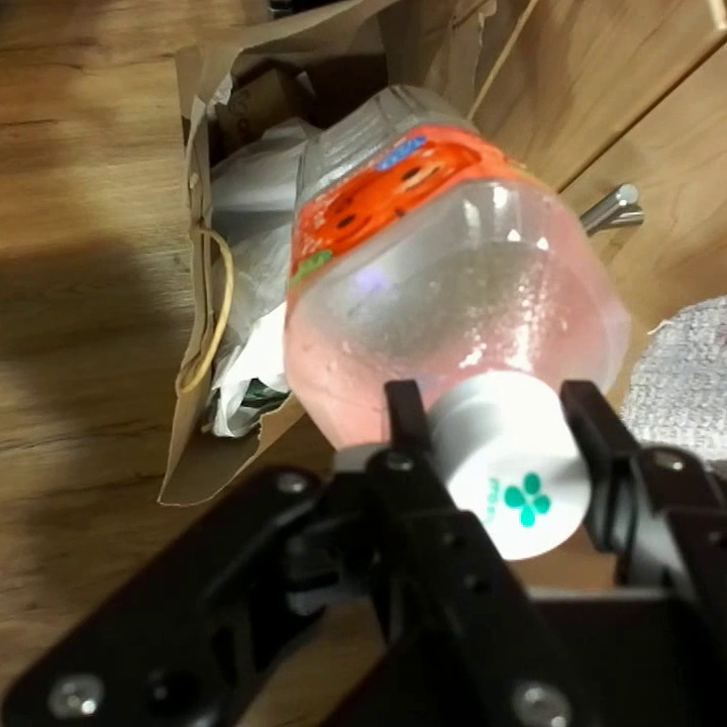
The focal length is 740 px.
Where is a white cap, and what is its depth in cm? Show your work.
Pixel: (507, 455)
Edge pixels: (475, 376), (546, 551)
Apparent size = √((546 − 475)² + (551 − 376)²) = 189 px
True size ≈ 4.1 cm
Depth = focal length × true size / apparent size = 740 × 4.1 / 189 = 16.1 cm
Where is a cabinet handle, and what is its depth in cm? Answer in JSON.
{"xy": [615, 213], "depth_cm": 35.8}
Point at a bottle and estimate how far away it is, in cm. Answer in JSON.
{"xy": [449, 294], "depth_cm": 19.1}
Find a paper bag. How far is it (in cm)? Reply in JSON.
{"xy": [426, 33], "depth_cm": 49.8}
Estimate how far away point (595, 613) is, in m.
0.09
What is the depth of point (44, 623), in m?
0.85
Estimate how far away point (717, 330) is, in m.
0.27
